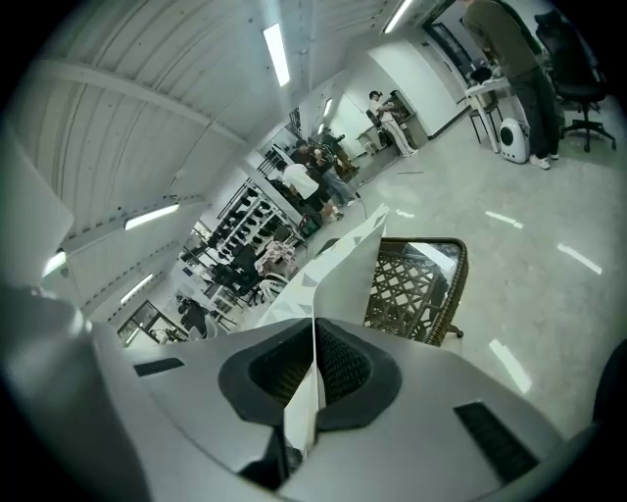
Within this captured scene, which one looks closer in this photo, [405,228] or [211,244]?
[405,228]

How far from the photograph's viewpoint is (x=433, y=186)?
1.579 meters

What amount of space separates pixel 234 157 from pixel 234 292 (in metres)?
3.316

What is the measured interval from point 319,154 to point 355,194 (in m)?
1.158

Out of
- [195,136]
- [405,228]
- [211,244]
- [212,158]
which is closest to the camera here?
[405,228]

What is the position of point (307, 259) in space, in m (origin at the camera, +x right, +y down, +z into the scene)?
(-0.149, 0.276, 2.850)

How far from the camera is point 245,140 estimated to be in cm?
307.4

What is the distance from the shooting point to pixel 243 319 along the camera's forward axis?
2.912 metres

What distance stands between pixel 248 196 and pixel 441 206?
3.548 metres

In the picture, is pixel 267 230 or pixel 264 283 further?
pixel 267 230

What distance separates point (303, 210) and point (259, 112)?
2.954 m

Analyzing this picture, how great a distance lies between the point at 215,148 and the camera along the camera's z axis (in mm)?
2461

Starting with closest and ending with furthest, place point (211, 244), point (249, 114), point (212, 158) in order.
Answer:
point (249, 114), point (212, 158), point (211, 244)

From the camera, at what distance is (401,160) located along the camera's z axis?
119.62 inches

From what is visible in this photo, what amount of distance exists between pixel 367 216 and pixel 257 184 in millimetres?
2915

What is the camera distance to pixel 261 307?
8.913 feet

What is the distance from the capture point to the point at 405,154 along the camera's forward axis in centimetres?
275.4

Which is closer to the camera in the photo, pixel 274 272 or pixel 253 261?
pixel 274 272

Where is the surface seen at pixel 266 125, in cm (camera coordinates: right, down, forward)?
(-119.5, -297.7, 301.3)

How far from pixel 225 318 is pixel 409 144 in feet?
19.505

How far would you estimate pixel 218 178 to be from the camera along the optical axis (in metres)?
3.431

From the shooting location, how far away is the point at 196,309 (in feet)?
6.105

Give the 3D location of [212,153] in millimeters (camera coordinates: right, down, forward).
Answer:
(-2224, -1986, 2518)
